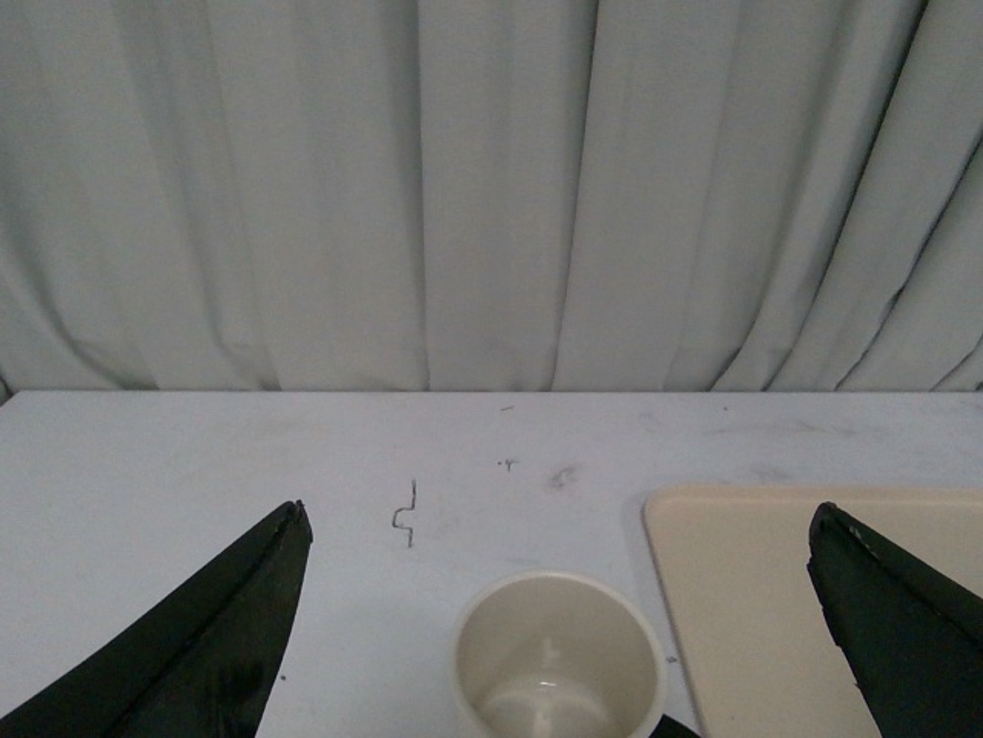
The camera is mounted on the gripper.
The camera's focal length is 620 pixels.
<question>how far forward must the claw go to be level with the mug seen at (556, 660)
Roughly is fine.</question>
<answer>0.14 meters</answer>
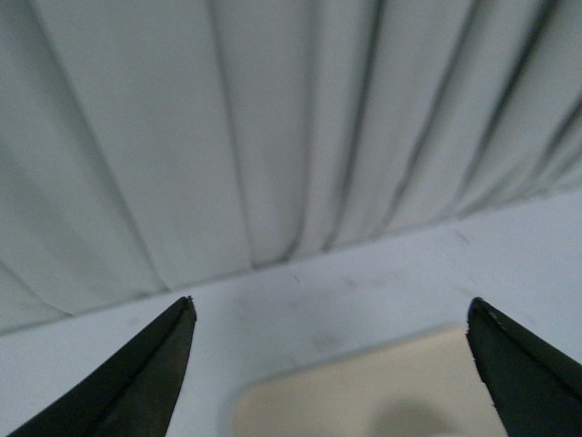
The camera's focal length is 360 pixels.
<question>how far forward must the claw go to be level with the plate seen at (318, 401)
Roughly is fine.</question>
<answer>0.13 meters</answer>
